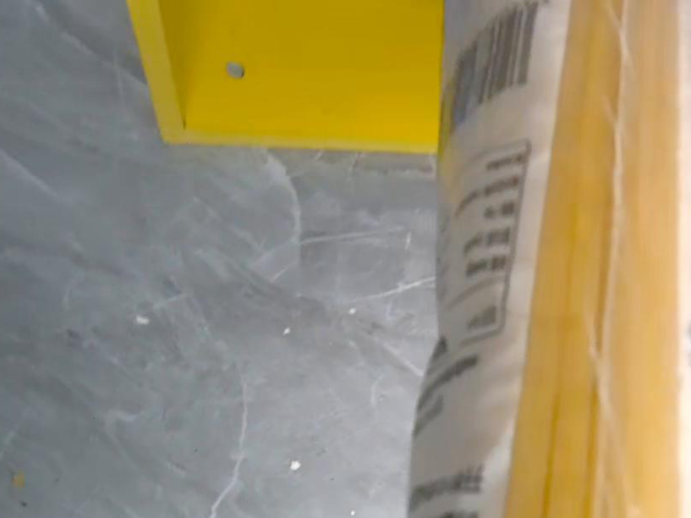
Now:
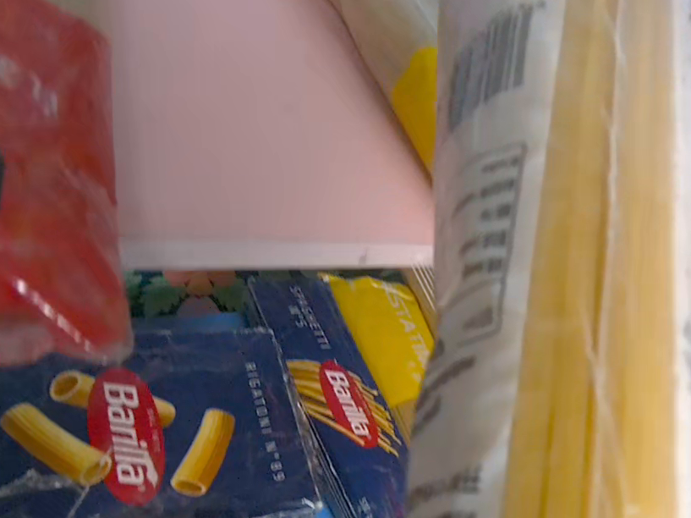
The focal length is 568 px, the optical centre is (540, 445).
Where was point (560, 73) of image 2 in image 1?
moved
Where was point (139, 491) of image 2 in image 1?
out of view
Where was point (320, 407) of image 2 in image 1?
out of view
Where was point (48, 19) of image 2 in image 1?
out of view
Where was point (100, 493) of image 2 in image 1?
out of view
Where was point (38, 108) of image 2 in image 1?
out of view
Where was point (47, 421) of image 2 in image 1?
out of view
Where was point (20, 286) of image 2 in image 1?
out of view
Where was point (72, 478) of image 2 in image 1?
out of view
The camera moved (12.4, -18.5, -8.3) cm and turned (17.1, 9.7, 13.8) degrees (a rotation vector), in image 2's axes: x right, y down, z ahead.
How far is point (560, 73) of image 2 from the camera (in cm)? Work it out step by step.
Same point in image 1: it moved, so can't triangulate
Depth ≈ 7.8 cm
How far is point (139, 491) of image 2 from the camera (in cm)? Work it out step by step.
Same point in image 1: out of view, so can't triangulate
Depth ≈ 32.9 cm
